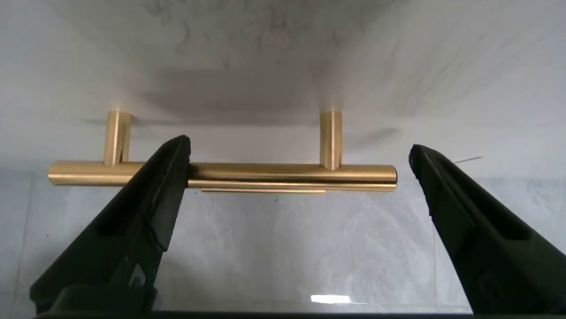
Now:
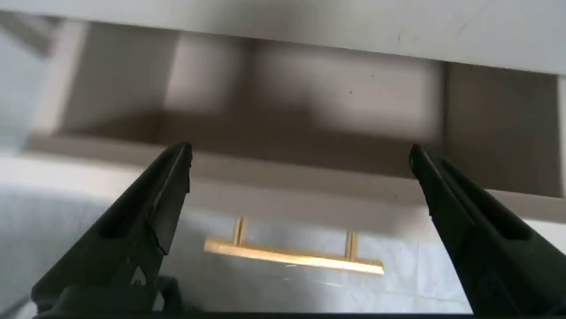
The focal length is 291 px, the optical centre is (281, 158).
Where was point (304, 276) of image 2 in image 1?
[298, 296]
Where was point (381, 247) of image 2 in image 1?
[389, 252]
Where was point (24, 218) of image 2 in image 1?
out of view
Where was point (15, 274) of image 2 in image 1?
out of view
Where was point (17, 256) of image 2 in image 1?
out of view
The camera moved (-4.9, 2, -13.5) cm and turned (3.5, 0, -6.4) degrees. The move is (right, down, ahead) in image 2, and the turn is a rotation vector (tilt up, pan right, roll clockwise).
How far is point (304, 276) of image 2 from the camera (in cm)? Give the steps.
Match in image 1: (298, 296)
Lens distortion: small
With the camera's turn undone = (298, 296) rotated by (-3.5, 0, 6.4) degrees = (282, 320)
Disparity in y = 320 − 276 = 44 px
Pixels from centre = 320 − 158 = 162 px
Depth = (focal length × move down − pixels from centre × move ahead) ÷ disparity = (291 × 2 − 162 × (-13.5)) ÷ 44 = (582 − (-2187)) ÷ 44 = 2769 ÷ 44 = 62.9 cm
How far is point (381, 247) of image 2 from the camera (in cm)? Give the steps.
Match in image 1: (389, 252)
Lens distortion: small
With the camera's turn undone = (389, 252) rotated by (-3.5, 0, 6.4) degrees = (379, 284)
Disparity in y = 284 − 247 = 37 px
Pixels from centre = 284 − 158 = 126 px
Depth = (focal length × move down − pixels from centre × move ahead) ÷ disparity = (291 × 2 − 126 × (-13.5)) ÷ 37 = (582 − (-1701)) ÷ 37 = 2283 ÷ 37 = 61.7 cm
